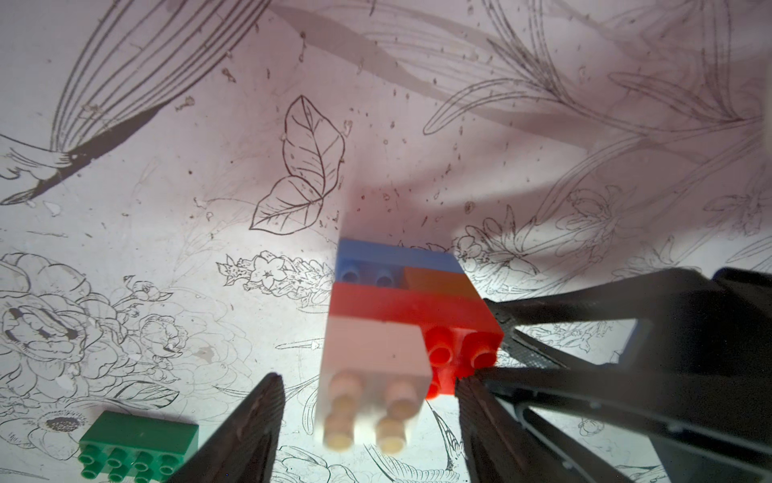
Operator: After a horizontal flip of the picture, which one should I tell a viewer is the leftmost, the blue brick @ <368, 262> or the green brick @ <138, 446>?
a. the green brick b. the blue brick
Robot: b
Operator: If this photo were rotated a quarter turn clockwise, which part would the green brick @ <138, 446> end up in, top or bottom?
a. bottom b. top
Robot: b
